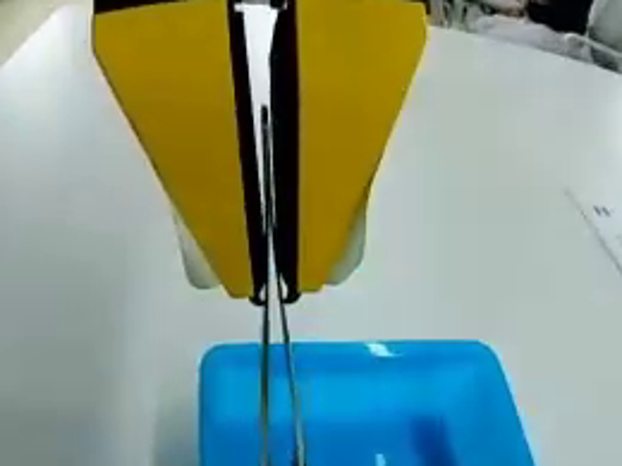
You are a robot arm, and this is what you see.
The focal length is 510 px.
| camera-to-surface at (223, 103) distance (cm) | 7.1 |
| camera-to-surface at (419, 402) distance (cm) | 21.9 |
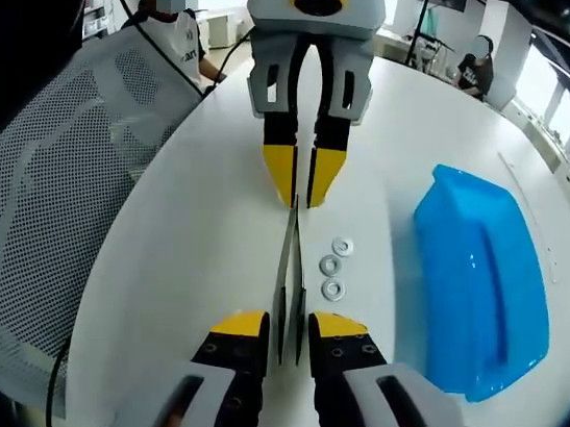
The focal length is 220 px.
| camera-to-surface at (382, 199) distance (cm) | 18.3 |
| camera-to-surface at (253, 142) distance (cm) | 21.9 |
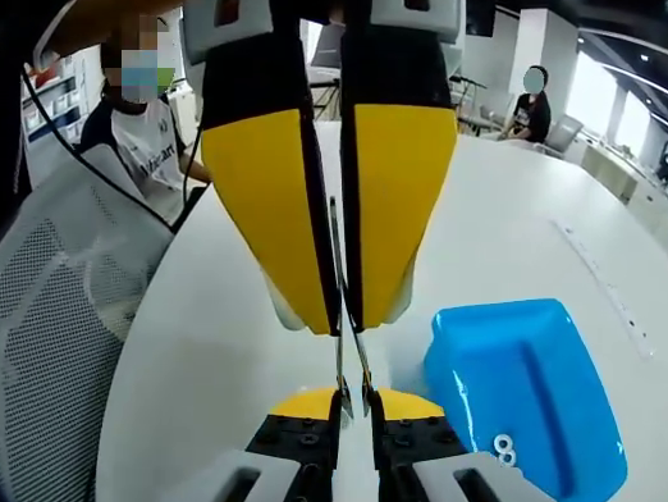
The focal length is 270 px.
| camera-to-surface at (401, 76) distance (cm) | 4.4 |
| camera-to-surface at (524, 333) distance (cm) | 17.8 |
